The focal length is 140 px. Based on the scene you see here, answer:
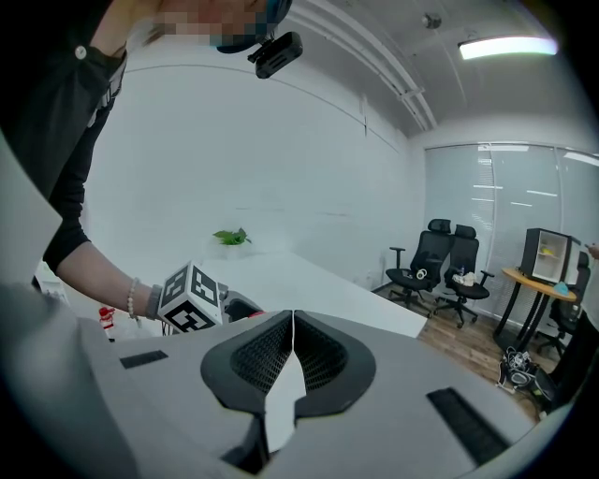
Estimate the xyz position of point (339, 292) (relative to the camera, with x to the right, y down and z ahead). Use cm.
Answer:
(15.4, 20.0, 51.4)

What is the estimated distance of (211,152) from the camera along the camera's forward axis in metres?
0.690

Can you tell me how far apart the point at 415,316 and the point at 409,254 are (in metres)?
2.316

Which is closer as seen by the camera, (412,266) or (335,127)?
(335,127)

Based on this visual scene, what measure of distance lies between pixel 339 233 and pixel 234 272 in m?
0.974

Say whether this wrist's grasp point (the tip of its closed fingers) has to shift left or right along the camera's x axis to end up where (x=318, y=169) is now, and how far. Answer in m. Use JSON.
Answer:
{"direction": "right", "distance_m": 0.164}

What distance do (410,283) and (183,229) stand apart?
2.049 metres

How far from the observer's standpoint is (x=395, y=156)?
5.222 feet

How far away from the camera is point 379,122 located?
1.346 meters

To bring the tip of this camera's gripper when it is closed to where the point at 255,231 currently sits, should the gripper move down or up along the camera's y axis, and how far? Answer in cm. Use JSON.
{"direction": "up", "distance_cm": 11.2}

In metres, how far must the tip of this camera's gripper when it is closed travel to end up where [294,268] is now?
0.647

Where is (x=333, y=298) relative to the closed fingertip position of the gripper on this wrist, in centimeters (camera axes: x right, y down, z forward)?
(12.8, 15.3, 36.1)

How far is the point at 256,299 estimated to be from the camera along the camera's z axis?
433 mm

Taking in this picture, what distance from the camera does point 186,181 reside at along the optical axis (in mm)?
657

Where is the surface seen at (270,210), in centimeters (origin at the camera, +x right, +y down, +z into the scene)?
(-19.2, -20.7, 94.1)

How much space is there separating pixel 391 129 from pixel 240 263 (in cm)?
249.7

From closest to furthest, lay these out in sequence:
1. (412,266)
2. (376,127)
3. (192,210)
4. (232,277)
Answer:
(232,277) < (192,210) < (376,127) < (412,266)

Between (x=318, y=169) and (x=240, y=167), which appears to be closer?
(x=240, y=167)

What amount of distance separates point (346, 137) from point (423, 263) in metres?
1.691

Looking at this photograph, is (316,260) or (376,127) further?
(376,127)

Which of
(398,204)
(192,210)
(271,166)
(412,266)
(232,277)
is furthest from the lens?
(398,204)

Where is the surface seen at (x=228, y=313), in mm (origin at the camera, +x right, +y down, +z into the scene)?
(-137, 144, 241)

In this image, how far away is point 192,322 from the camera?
5.61 inches

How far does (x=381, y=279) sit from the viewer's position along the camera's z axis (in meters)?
1.876

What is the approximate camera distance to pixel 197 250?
75.4 cm

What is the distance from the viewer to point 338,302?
443 millimetres

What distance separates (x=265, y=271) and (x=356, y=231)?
1.075m
